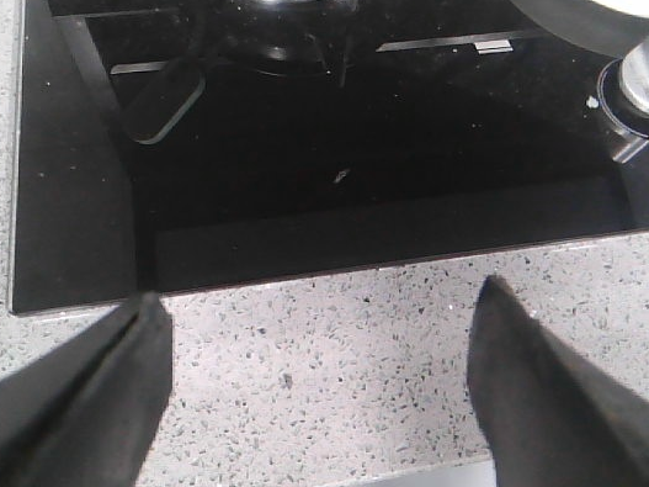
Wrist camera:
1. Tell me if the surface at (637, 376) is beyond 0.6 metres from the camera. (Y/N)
N
